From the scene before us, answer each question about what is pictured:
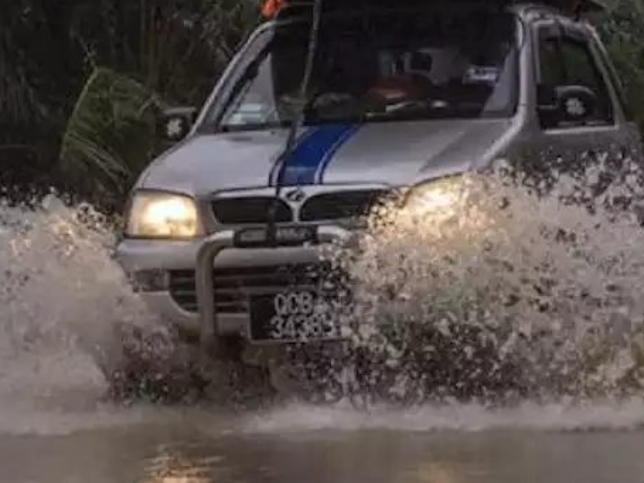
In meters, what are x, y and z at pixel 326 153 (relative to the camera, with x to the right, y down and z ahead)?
(0.02, -0.40, 9.21)

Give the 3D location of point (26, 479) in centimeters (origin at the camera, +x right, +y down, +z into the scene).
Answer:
(-108, 87, 767)

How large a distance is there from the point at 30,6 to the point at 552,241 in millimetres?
11683

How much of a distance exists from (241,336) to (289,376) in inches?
16.8

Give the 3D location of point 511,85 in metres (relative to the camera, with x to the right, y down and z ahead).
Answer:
(0.94, -0.77, 9.98)

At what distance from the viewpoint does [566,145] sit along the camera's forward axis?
1015cm

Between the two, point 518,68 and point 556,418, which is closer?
point 556,418

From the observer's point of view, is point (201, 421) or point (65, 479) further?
point (201, 421)

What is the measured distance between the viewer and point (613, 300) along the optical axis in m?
9.22

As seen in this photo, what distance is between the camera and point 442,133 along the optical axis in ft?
30.9

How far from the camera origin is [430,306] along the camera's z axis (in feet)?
28.5

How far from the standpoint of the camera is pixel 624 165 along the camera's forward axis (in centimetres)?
1109

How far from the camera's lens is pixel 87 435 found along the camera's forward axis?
28.8 ft

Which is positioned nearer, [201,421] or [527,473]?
[527,473]

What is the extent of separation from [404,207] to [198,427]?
1.28 meters

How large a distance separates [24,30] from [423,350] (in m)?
11.7

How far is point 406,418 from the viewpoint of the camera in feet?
28.4

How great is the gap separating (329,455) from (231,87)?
3.07 metres

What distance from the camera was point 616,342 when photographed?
9.31 meters

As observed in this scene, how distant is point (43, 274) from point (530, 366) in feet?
8.01

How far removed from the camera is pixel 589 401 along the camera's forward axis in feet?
29.3
